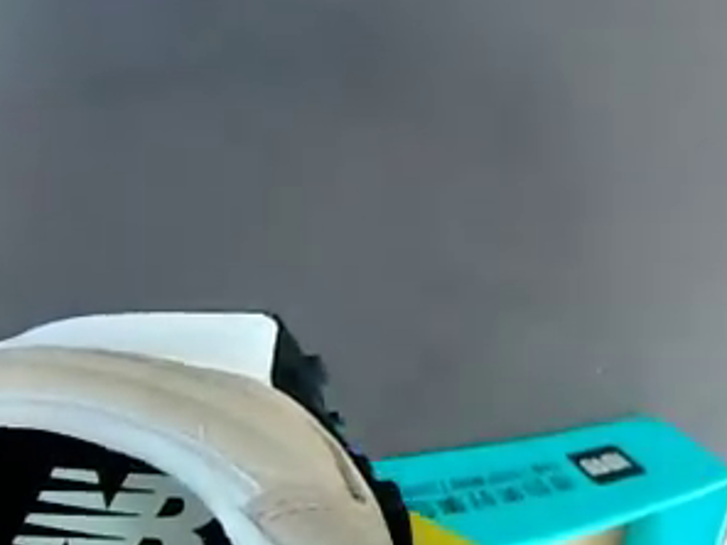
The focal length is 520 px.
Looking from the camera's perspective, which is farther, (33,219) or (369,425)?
(369,425)

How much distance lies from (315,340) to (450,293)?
0.372 feet

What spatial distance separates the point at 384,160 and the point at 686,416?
0.433 metres

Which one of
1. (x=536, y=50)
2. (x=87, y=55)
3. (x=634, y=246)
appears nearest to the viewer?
(x=87, y=55)

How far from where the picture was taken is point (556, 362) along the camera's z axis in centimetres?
44.0

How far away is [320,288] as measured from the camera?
1.290 ft

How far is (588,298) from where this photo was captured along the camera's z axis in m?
0.436

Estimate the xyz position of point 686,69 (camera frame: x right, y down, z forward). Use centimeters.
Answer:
(31.8, -21.0, 41.9)

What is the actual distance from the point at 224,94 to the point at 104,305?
183mm

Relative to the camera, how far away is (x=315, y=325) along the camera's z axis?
0.397 meters

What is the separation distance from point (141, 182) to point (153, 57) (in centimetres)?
9.5

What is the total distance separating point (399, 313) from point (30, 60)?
1.188 feet

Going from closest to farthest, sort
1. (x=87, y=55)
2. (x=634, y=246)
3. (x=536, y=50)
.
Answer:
(x=87, y=55), (x=536, y=50), (x=634, y=246)

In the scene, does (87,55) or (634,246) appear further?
(634,246)

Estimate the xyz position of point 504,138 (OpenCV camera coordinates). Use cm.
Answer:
(11.2, -10.9, 39.9)

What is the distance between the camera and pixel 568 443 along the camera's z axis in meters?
0.428

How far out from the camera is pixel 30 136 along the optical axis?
0.333m

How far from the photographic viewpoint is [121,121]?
34.6 centimetres

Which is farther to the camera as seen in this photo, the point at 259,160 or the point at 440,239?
the point at 440,239

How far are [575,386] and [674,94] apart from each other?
303 mm

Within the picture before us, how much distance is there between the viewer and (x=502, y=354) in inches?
16.89

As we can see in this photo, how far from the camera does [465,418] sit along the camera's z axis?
1.420 feet

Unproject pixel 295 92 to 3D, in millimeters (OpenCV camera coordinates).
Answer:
(-50, -134, 366)
